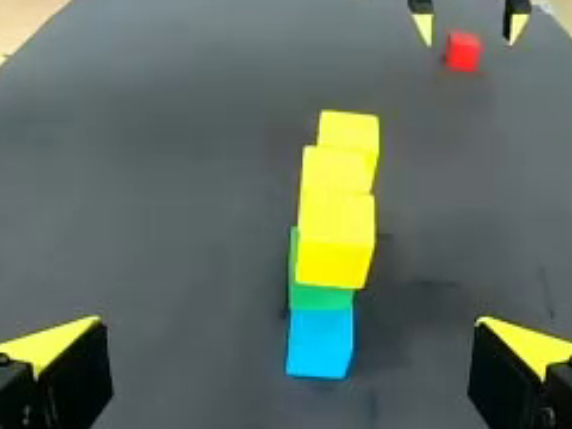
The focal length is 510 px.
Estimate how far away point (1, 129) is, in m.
0.381
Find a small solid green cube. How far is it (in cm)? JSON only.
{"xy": [301, 296], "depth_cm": 23.2}
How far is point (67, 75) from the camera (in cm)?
45.5
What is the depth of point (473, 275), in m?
0.297
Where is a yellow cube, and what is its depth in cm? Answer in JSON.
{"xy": [337, 225], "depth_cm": 20.4}
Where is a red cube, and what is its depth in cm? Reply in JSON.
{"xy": [465, 46], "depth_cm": 49.3}
